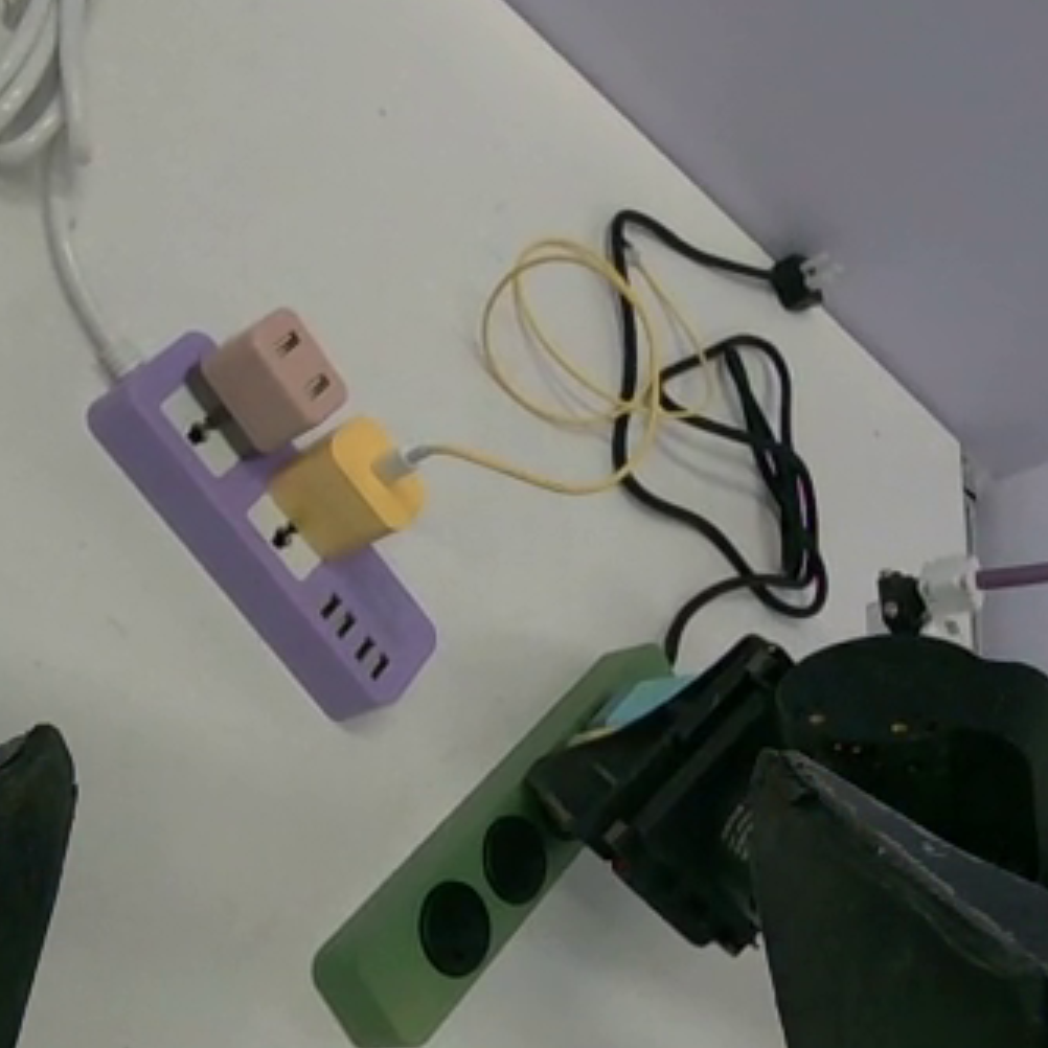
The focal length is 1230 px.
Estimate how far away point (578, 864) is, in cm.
57.9
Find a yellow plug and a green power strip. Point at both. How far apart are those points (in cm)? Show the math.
Yellow plug: pixel (346, 491), depth ~ 44.6 cm
Green power strip: pixel (422, 939), depth ~ 46.9 cm
Offset in the image plane ~ 17.1 cm
Depth offset = 46.9 - 44.6 = 2.3 cm
Straight-line distance = sqrt(offset in the image plane**2 + depth offset**2) = sqrt(17.1**2 + 2.3**2) = 17.3 cm
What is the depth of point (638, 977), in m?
0.59
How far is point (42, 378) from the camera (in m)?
0.44
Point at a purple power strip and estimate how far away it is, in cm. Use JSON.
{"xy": [346, 625], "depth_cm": 48.3}
